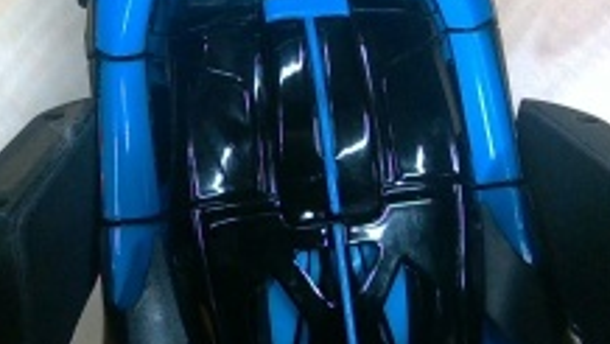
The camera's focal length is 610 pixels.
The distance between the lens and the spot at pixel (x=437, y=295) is 0.07 m.
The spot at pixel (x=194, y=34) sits 0.08 m from the camera.
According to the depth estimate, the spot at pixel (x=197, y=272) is 0.07 m from the camera.
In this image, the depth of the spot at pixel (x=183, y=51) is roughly 0.08 m.
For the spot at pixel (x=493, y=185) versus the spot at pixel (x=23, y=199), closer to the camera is the spot at pixel (x=23, y=199).
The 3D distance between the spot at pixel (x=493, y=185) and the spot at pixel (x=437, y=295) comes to 0.02 m.
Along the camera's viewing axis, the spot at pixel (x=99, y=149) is 0.08 m out.
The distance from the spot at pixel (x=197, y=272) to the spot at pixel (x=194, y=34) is 0.03 m.
